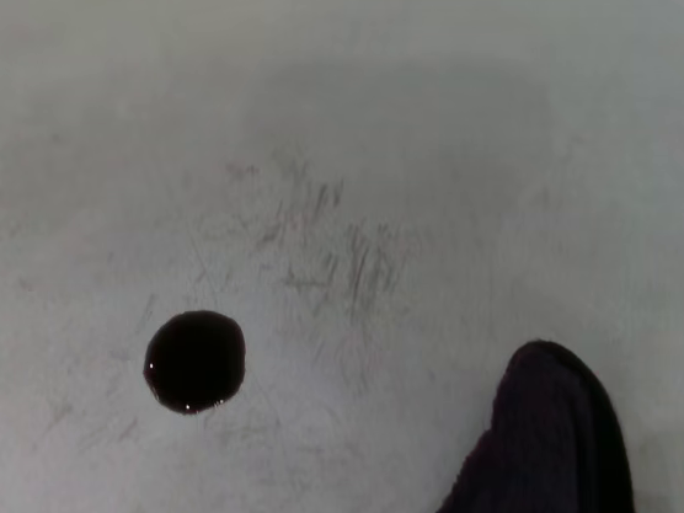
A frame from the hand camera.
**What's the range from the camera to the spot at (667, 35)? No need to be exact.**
27 cm

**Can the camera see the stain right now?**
Yes

